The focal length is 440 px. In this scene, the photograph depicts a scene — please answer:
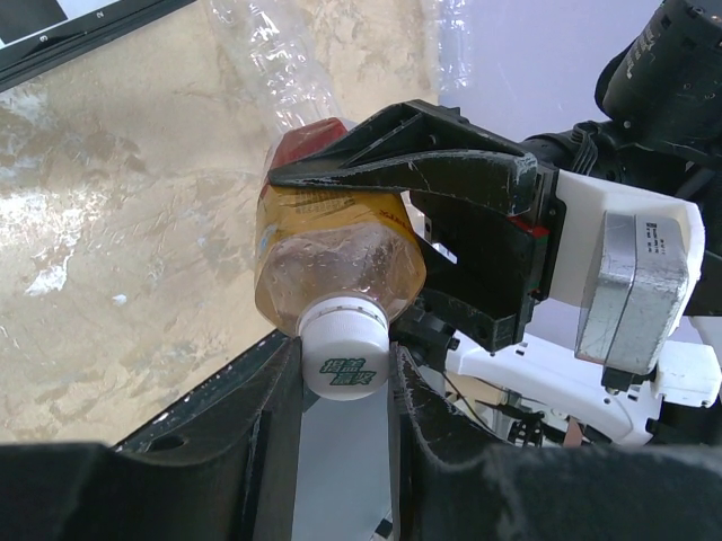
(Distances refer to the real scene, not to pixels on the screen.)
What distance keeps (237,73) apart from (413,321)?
0.29 m

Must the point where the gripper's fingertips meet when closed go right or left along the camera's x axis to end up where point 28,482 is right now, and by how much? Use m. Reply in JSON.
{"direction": "left", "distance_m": 0.016}

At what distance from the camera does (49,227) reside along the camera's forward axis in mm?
263

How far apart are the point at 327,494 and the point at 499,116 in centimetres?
59.3

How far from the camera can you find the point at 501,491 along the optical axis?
0.03m

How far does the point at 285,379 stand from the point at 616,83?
0.662 feet

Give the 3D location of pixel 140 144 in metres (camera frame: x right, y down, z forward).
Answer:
(-0.156, -0.089, 0.299)

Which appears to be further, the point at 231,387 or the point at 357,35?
the point at 357,35

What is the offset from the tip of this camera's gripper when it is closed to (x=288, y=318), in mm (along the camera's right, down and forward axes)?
(-22, -7, 20)

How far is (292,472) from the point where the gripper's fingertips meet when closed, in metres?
0.05

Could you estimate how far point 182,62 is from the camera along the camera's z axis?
0.31 metres

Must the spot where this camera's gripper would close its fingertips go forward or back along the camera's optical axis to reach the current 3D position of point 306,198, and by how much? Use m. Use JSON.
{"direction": "forward", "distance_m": 0.049}

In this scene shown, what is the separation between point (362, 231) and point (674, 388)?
0.410ft

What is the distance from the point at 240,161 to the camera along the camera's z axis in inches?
14.74

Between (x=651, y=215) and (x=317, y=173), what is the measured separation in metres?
0.14

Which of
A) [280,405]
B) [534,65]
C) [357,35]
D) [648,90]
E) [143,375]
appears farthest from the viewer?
[534,65]

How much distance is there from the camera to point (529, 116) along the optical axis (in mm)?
630

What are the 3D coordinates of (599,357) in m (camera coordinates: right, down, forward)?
(0.076, 0.028, 0.144)

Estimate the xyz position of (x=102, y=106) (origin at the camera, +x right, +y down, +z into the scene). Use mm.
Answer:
(-167, -105, 273)

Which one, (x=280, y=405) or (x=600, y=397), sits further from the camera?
(x=600, y=397)

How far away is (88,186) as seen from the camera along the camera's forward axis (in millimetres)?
276

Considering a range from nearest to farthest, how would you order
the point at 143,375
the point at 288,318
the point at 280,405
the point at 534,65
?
the point at 280,405 → the point at 288,318 → the point at 143,375 → the point at 534,65

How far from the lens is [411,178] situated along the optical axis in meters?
0.19

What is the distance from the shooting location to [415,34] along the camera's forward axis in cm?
56.5

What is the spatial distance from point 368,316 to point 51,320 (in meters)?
0.24

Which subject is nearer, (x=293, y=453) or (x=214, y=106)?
(x=293, y=453)

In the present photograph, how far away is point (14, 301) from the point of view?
10.07 inches
